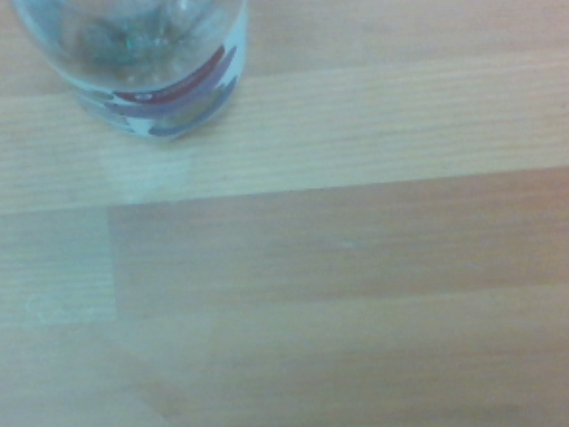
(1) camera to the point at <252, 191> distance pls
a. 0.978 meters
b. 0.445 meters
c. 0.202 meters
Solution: b
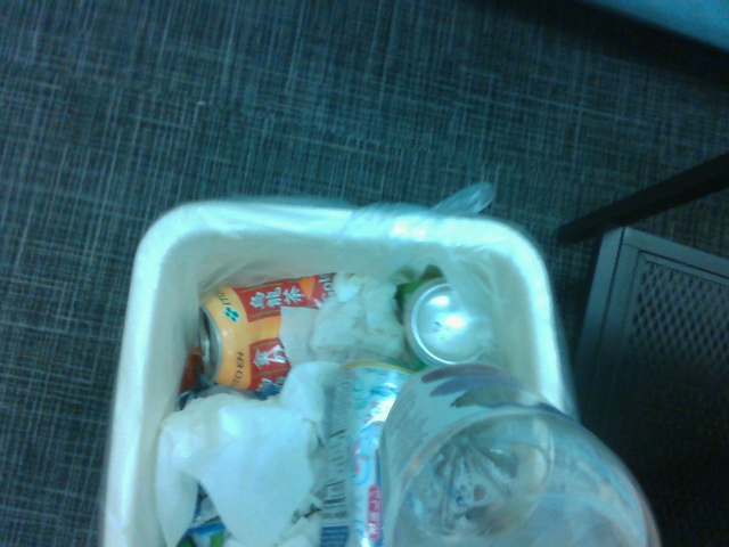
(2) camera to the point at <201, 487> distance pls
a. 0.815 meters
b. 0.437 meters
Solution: b
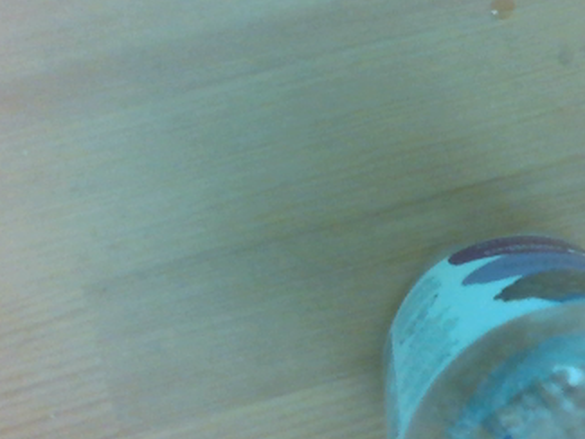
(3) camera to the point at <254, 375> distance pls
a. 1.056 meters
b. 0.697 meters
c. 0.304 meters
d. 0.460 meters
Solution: c
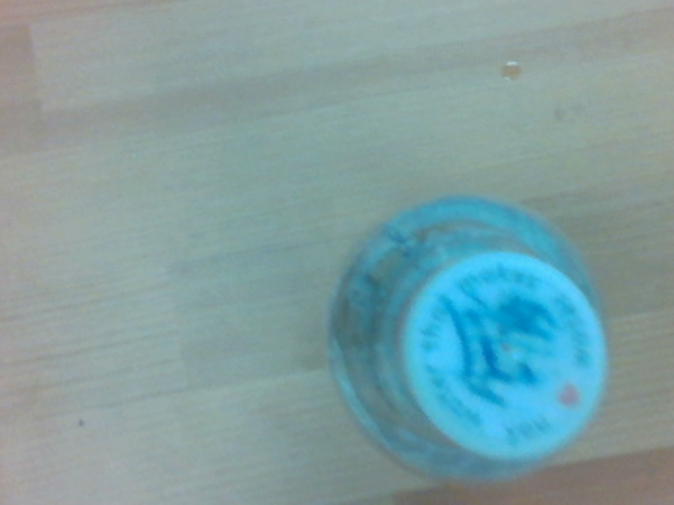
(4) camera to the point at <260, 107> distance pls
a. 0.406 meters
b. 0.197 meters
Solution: a
